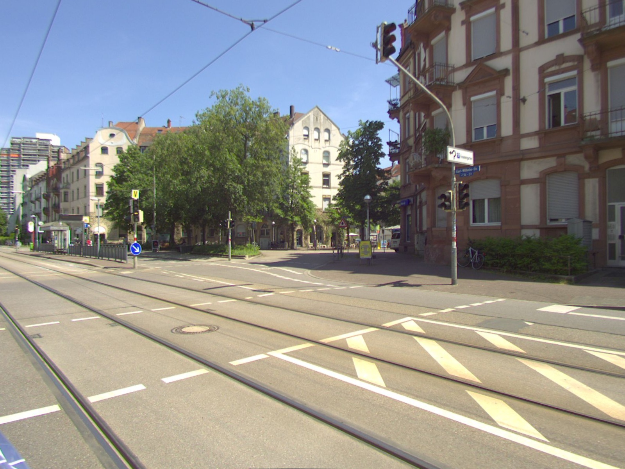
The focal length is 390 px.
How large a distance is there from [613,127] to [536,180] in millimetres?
2946

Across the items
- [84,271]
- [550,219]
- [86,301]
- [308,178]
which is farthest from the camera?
[308,178]

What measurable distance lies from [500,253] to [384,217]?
405 inches

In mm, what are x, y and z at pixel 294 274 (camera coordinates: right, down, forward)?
(-842, 1786, 18112)

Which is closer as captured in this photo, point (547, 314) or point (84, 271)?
point (547, 314)

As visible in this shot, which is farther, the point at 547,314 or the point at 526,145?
the point at 526,145

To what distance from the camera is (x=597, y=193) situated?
49.2 feet

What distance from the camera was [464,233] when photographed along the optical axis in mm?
18292

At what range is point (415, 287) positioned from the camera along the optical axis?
41.6 feet

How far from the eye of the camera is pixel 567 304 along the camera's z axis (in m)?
9.30

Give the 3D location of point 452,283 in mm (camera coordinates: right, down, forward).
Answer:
(4591, 1574, 13018)

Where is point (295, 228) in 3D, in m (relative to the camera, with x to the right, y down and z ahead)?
(-2.21, -0.75, 50.99)

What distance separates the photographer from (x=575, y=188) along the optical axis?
15599 mm

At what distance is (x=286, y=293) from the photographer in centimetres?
1065

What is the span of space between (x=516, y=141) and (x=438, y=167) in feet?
10.7

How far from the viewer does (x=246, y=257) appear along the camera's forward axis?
2768cm

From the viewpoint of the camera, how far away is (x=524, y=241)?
14.5 meters

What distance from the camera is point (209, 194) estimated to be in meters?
29.7

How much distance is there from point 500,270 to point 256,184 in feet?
66.5

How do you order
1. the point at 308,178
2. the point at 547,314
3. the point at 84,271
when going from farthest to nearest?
the point at 308,178
the point at 84,271
the point at 547,314

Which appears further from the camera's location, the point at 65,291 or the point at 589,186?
the point at 589,186

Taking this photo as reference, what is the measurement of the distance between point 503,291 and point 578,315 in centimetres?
361

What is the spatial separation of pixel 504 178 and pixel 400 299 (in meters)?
10.3
